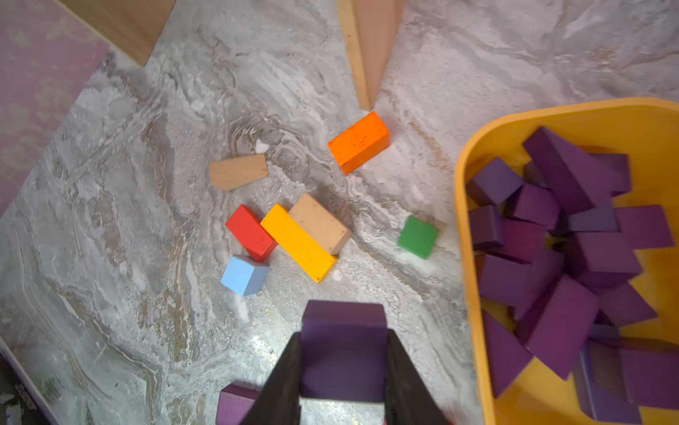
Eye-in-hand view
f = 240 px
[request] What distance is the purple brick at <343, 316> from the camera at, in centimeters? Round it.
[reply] Approximately 9 centimeters.
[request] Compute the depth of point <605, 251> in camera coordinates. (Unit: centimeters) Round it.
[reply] Approximately 17 centimeters.
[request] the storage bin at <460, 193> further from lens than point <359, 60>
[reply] No.
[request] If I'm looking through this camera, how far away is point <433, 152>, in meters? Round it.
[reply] Approximately 0.25 meters.
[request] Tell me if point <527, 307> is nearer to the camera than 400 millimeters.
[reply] Yes.
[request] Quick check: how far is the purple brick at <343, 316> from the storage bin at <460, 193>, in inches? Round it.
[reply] Approximately 5 inches.
